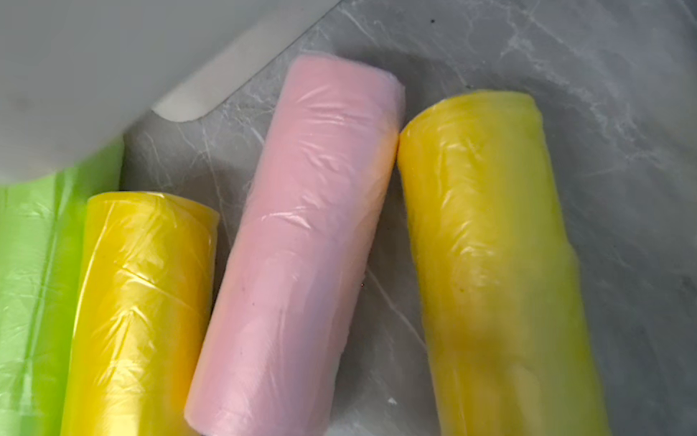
- What's the spatial distance between pixel (437, 249) and pixel (482, 225)? Use m.
= 0.015
- distance from camera to pixel (207, 392)? Use m.
= 0.151
- How much larger is the depth of pixel (576, 232) than that of pixel (228, 414)? Use m.
= 0.043
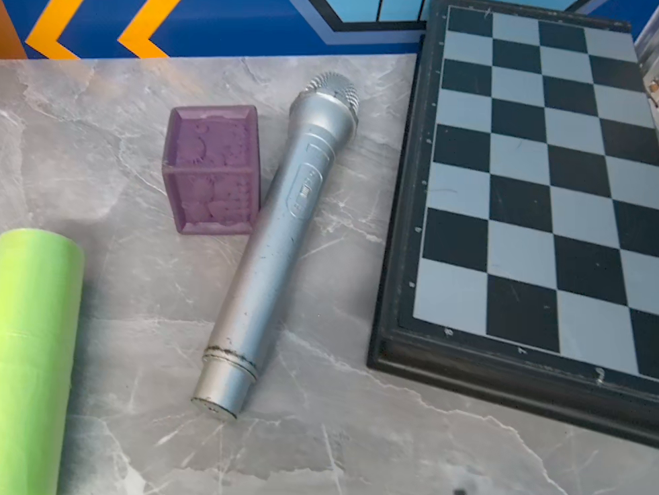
- What's the spatial distance between pixel (446, 287) and pixel (446, 104)? Use m.
= 0.141
- distance from camera to pixel (623, 372)? Use m.
= 0.231
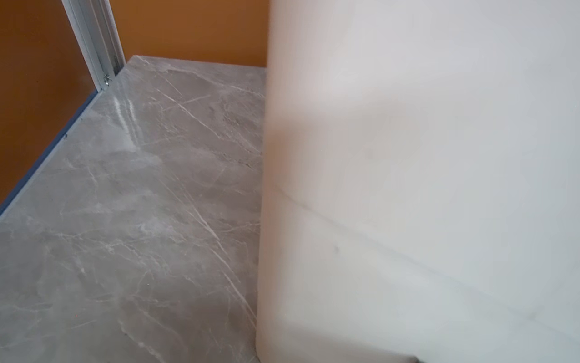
- What's the spatial distance between pixel (358, 140) and pixel (387, 198)? Use m.
= 0.015
- distance from camera to pixel (171, 358)? Use m.
= 0.186
